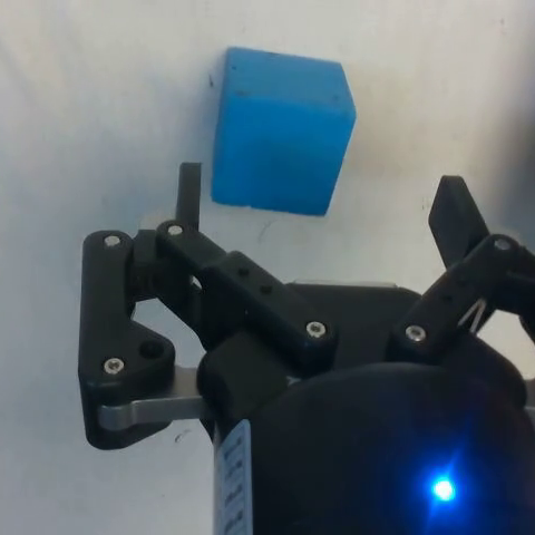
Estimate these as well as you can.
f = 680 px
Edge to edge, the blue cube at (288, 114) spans 5.2 cm.
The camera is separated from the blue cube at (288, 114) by 25.9 cm.
